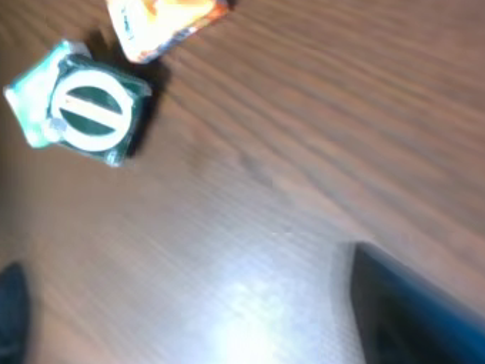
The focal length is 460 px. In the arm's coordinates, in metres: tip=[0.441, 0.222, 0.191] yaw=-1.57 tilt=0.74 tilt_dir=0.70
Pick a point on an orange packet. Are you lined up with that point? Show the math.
Orange packet: at (167, 2)
Spot straight below the gripper: (355, 217)
Gap right in the image ≈ -0.104 m
Gap up in the image ≈ 0.135 m
Image right, in the arm's axes = (cos(yaw), sin(yaw)) = (cos(-1.57), sin(-1.57)) = (0.001, -1.000)
Image up, in the arm's axes = (-sin(yaw), cos(yaw)) = (1.000, 0.001)
Move = gap right × image right + gap up × image up = -0.104 × (0.001, -1.000) + 0.135 × (1.000, 0.001) = (0.135, 0.104) m
Goal = tip + move = (0.441, 0.222) + (0.135, 0.104) = (0.576, 0.326) m
Length of the move = √(0.135² + 0.104²) = 0.170 m
Lined up (within 0.02 m)? 0.170 ≥ 0.02, so no
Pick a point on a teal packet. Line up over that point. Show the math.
Teal packet: at (77, 100)
Spot straight below the gripper: (355, 217)
Gap right in the image ≈ -0.172 m
Gap up in the image ≈ 0.075 m
Image right, in the arm's axes = (cos(yaw), sin(yaw)) = (cos(-1.57), sin(-1.57)) = (0.001, -1.000)
Image up, in the arm's axes = (-sin(yaw), cos(yaw)) = (1.000, 0.001)
Move = gap right × image right + gap up × image up = -0.172 × (0.001, -1.000) + 0.075 × (1.000, 0.001) = (0.075, 0.172) m
Goal = tip + move = (0.441, 0.222) + (0.075, 0.172) = (0.516, 0.394) m
Length of the move = √(0.075² + 0.172²) = 0.188 m
Already lined up (within 0.02 m)? 0.188 ≥ 0.02, so no
